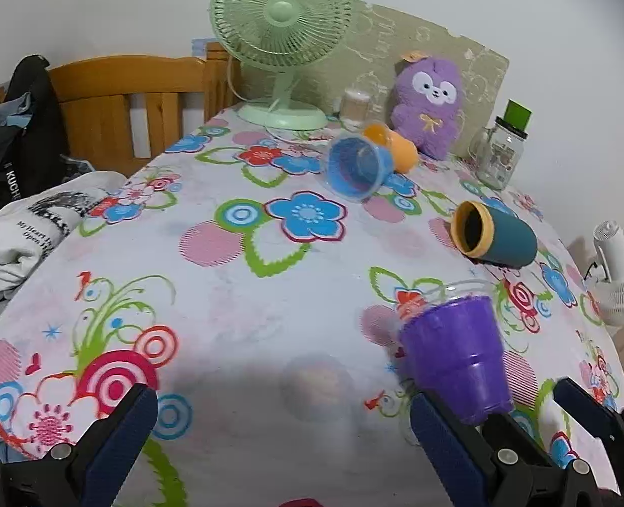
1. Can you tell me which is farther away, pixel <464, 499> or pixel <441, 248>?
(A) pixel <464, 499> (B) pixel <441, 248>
(B) pixel <441, 248>
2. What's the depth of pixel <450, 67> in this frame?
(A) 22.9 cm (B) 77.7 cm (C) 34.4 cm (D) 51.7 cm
(D) 51.7 cm
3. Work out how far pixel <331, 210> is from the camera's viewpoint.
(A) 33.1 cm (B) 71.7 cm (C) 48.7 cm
(A) 33.1 cm
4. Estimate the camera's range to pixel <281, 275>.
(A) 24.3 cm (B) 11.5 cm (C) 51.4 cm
(A) 24.3 cm
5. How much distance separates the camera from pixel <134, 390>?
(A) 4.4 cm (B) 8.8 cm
(B) 8.8 cm
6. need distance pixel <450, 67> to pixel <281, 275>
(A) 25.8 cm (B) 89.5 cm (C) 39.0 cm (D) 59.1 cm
(D) 59.1 cm
